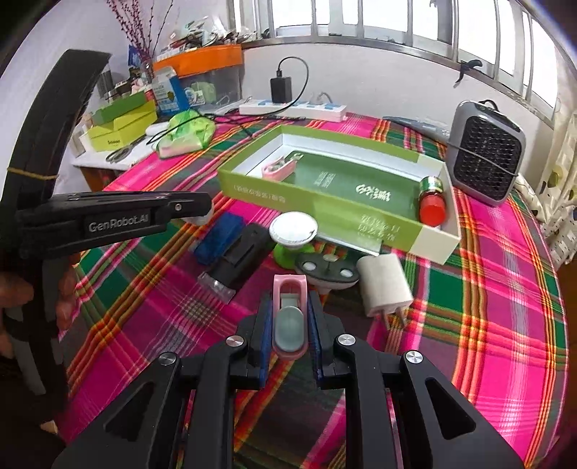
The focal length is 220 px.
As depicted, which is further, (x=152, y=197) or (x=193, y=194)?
(x=193, y=194)

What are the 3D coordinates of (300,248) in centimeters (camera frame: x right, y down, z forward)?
(1.0, 0.4, 17.4)

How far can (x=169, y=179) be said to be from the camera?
284 mm

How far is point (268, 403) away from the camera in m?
0.106

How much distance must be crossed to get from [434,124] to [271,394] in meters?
0.710

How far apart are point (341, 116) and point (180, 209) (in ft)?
1.325

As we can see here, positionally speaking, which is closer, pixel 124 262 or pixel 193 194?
pixel 193 194

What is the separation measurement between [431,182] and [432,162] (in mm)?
62

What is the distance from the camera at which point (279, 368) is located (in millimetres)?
121

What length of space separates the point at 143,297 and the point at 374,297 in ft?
0.591

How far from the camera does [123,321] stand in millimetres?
140

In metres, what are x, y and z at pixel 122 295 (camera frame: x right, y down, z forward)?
(-0.149, 0.048, 0.157)

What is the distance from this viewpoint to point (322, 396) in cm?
10.8

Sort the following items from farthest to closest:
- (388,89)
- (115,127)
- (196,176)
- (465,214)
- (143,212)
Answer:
(388,89) → (115,127) → (196,176) → (465,214) → (143,212)

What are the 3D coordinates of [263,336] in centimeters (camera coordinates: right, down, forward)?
(-0.9, 3.6, 8.0)

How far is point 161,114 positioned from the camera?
0.571 meters

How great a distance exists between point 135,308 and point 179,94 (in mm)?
653

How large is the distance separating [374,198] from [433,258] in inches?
3.63

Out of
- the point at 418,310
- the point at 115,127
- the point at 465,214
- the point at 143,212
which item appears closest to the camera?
the point at 143,212

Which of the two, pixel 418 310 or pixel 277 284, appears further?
pixel 418 310

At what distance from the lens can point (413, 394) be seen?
46mm

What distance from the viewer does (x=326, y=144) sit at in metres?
0.287

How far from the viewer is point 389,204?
216 millimetres
